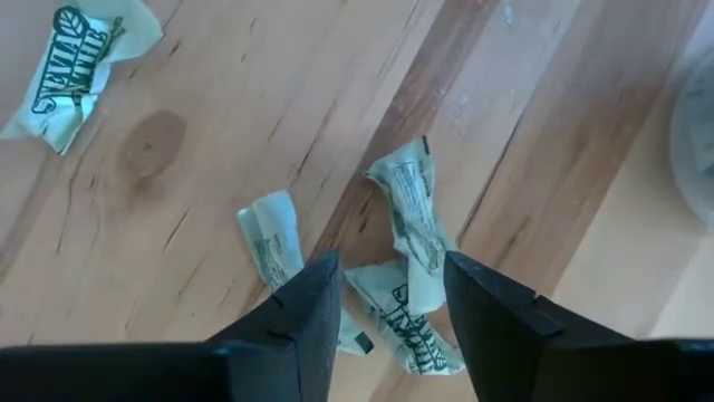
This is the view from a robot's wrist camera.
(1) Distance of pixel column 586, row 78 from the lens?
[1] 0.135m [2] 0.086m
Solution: 1
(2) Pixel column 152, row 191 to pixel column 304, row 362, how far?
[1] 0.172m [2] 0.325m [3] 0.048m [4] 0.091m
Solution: 4
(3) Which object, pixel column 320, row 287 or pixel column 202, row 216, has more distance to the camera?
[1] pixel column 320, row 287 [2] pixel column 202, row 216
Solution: 2
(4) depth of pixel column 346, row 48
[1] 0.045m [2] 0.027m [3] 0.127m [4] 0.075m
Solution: 3
